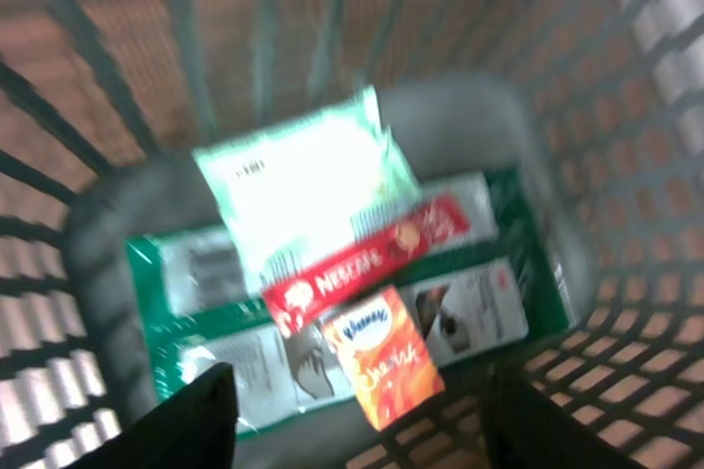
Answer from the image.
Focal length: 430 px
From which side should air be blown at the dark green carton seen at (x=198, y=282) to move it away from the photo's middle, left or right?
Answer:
Right
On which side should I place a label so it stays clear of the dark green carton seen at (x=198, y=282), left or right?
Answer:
Right
